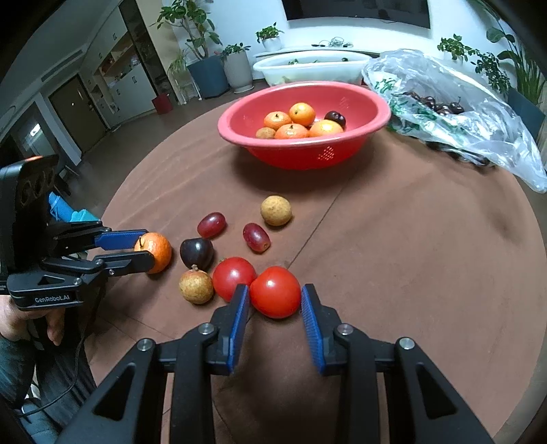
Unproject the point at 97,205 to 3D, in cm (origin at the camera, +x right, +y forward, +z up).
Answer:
(-166.5, 143.5, 30.0)

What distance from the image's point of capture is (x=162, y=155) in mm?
332

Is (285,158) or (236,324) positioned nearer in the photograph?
(236,324)

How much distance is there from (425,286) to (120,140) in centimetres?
374.1

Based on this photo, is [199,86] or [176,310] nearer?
[176,310]

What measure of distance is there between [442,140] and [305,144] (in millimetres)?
173

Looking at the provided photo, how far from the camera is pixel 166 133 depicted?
5.827 ft

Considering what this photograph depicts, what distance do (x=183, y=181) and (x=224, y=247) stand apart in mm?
140

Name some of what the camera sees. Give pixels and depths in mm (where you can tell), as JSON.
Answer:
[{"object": "red tomato", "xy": [275, 292], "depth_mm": 116}, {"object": "clear plastic bag", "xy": [462, 113]}]

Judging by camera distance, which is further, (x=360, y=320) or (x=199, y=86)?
(x=199, y=86)

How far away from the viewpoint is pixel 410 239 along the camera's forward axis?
0.146m

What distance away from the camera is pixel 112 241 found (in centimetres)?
16.3

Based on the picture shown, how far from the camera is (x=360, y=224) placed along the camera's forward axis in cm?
16.4

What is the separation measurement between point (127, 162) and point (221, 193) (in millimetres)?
2210

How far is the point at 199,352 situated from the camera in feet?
0.211

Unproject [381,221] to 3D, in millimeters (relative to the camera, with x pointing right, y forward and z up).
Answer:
(91, 161, 13)

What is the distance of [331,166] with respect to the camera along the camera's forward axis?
0.212 metres

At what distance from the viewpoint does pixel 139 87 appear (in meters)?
2.270
